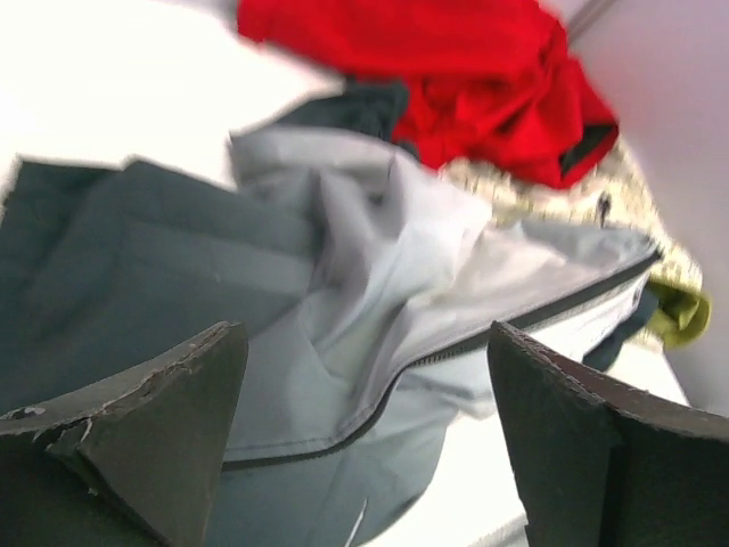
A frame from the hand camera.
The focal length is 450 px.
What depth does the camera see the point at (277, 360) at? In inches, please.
11 inches
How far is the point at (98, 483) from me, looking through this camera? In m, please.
0.07 meters
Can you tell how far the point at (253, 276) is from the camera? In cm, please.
35 centimeters
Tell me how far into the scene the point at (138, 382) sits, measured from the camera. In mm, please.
91 millimeters
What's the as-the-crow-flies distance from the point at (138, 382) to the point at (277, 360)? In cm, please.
18 centimeters
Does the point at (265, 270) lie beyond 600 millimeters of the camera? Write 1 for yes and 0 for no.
0
